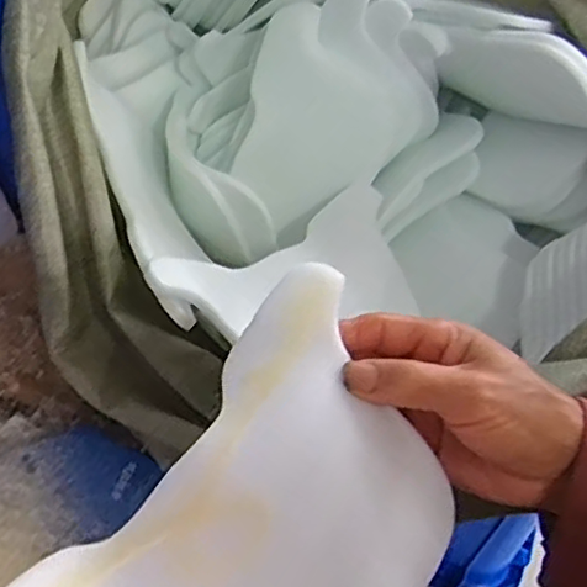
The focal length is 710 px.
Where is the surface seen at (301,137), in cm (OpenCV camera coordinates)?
(0.7, -13.8, 61.5)

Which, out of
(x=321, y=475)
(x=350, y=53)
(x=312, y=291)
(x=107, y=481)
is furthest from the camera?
(x=350, y=53)

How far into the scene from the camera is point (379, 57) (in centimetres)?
61.5

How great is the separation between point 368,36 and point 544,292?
0.855 ft

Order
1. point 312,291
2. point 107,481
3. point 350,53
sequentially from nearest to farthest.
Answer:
point 312,291
point 107,481
point 350,53

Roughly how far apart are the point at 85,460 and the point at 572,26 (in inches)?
20.00

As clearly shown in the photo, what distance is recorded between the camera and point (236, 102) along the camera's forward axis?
62.7cm

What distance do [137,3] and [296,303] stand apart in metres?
0.450

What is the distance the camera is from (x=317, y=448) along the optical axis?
1.098 ft

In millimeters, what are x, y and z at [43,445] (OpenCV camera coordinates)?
(-184, 110, 524)

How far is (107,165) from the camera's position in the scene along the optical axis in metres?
0.516

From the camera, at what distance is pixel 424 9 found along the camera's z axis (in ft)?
1.928

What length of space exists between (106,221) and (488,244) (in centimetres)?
32.8

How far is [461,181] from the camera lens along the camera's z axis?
2.116 feet

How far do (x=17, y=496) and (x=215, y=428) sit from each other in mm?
245

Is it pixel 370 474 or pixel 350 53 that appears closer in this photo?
pixel 370 474

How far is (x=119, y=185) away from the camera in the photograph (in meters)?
0.518

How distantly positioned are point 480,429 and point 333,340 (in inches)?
3.18

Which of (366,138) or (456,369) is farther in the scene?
(366,138)

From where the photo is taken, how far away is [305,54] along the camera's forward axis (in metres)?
0.598

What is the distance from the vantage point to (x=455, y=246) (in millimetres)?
627

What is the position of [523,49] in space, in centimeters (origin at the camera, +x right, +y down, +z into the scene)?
(17.3, -18.5, 53.4)

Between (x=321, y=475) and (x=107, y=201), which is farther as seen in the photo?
(x=107, y=201)
